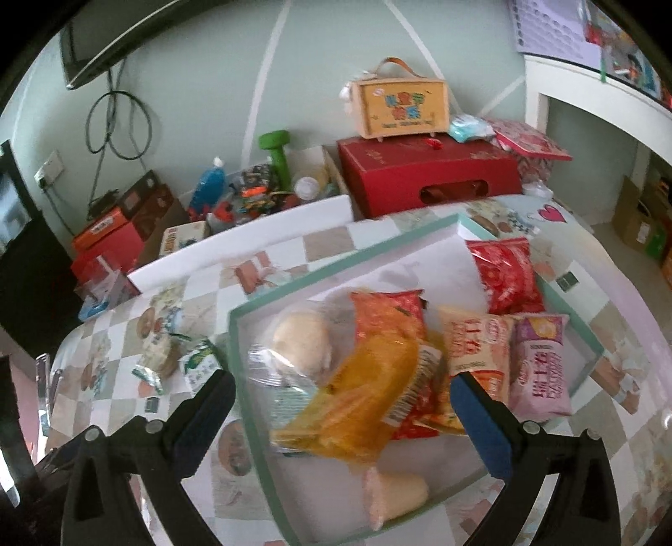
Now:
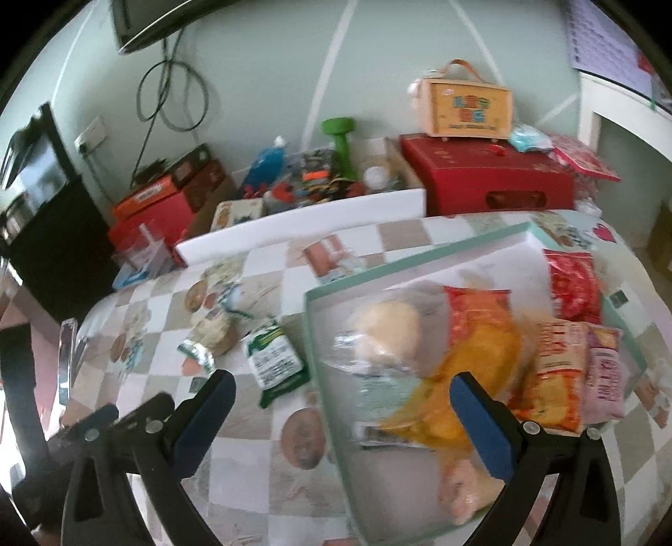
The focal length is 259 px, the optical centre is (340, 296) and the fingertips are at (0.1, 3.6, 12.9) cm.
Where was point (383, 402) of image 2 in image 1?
[292, 411]
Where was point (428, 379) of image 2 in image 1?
[325, 388]
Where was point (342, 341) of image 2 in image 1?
[253, 355]
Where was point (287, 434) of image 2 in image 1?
[223, 444]
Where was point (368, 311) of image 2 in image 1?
[279, 324]
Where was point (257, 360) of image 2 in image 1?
[191, 378]
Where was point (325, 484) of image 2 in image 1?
[257, 489]
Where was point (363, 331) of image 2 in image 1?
[268, 345]
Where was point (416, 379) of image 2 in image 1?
[316, 388]
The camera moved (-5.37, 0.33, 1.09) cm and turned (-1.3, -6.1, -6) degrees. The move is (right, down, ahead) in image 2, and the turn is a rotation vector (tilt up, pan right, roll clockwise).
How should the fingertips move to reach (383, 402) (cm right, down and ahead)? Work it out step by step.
Same point in image 1: (292, 411)
Lens distortion: too large to triangulate
Depth by eye ≈ 16.7 cm
Right of the camera ≈ 3.0 cm
Down from the camera ≈ 7.3 cm
Offset = (right, down, depth) - fingertips = (3.0, 7.3, 16.7) - (0.1, 3.6, 12.9) = (2.9, 3.7, 3.8) cm
Would closing now pinch that exact spot? no
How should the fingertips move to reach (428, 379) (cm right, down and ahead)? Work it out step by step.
Same point in image 1: (325, 388)
Lens distortion: too large to triangulate
Depth by eye ≈ 14.7 cm
Right of the camera ≈ 5.4 cm
Down from the camera ≈ 5.1 cm
Offset = (right, down, depth) - fingertips = (5.4, 5.1, 14.7) - (0.1, 3.6, 12.9) = (5.3, 1.5, 1.8) cm
Would closing now pinch that exact spot? no
